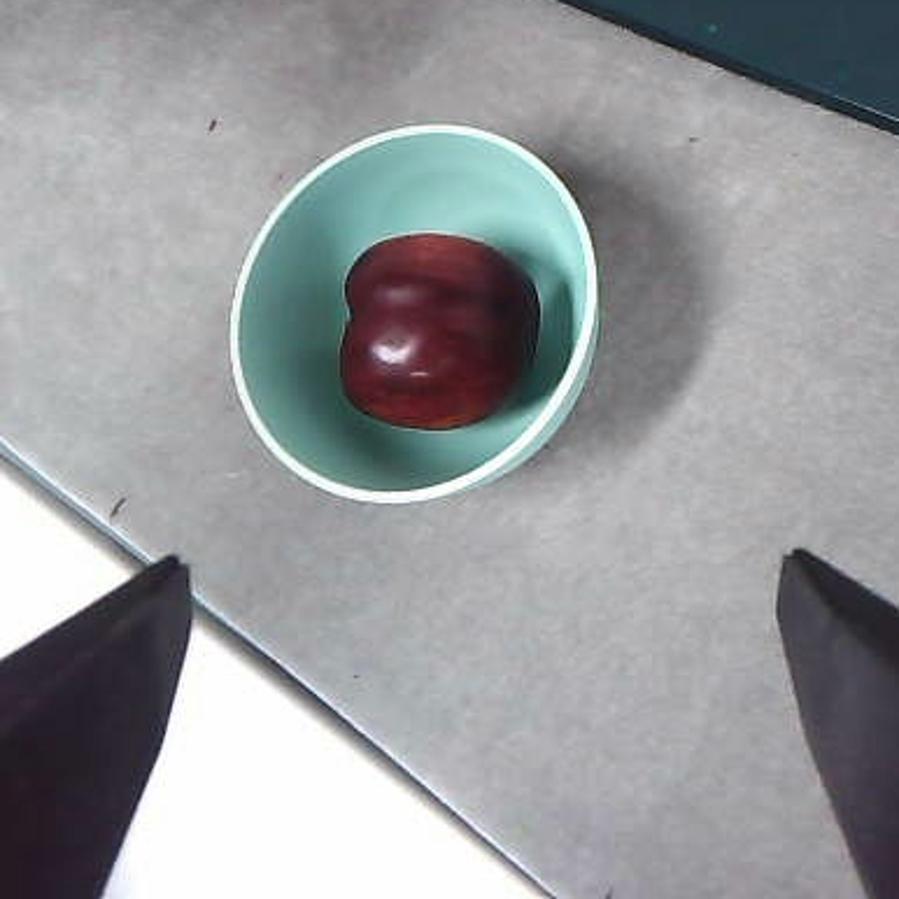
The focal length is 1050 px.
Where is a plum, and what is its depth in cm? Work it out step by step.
Pixel: (436, 329)
Endpoints: (433, 430), (446, 237)
Apparent size = sqrt((446 - 433)^2 + (430 - 237)^2) = 193 px
True size ≈ 6.0 cm
Depth = focal length * true size / apparent size = 1050 * 6.0 / 193 = 32.6 cm
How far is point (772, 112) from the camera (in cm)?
35.6
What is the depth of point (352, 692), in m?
0.345
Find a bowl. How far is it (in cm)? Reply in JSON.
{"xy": [280, 364], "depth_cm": 34.7}
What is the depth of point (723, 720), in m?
0.306
